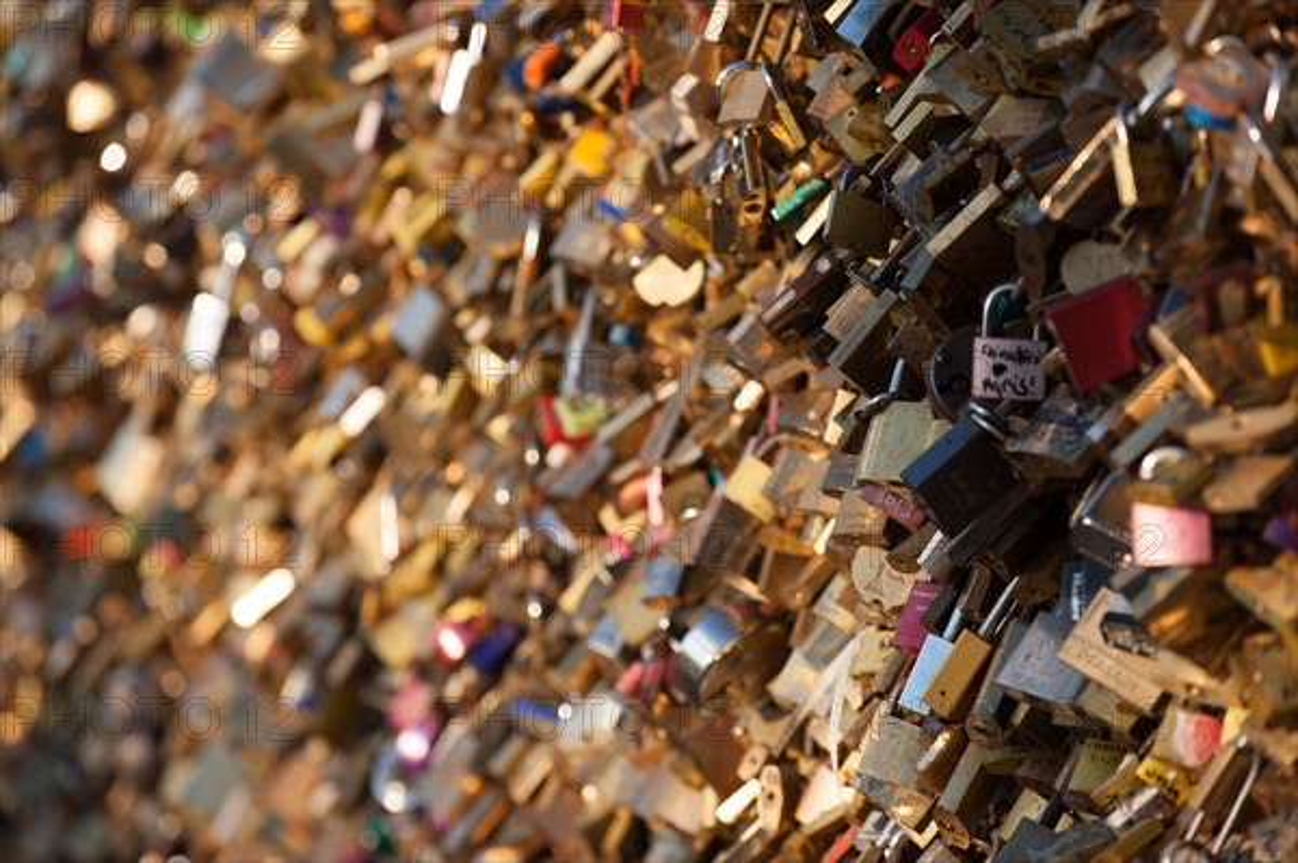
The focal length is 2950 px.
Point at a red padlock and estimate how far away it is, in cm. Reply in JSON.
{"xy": [1097, 332], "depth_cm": 113.5}
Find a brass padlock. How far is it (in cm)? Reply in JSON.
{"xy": [968, 662], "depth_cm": 121.2}
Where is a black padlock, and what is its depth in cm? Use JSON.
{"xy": [959, 476], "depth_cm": 118.5}
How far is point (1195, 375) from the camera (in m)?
1.086
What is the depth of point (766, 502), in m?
1.391
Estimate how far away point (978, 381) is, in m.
1.186
